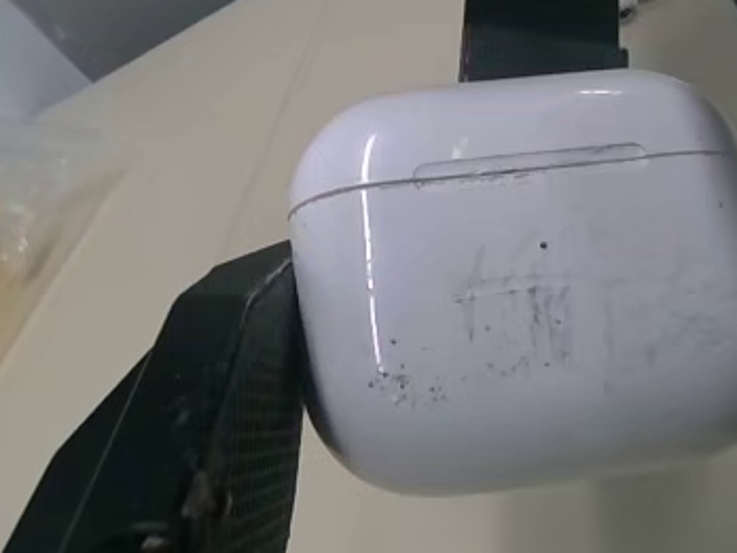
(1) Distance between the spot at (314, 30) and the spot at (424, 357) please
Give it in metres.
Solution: I'd say 0.467 m.
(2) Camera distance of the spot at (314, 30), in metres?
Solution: The depth is 0.518 m.
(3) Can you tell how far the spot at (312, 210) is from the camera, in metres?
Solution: The spot at (312, 210) sits about 0.089 m away.
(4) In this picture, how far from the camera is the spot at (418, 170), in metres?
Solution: Maybe 0.085 m.
